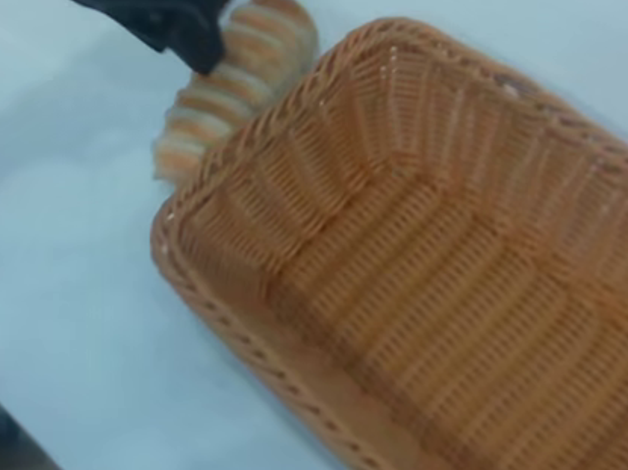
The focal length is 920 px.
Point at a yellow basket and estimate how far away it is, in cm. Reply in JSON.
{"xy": [218, 272], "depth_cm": 50.2}
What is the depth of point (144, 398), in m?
0.540
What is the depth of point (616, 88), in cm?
53.9
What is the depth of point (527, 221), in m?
0.505
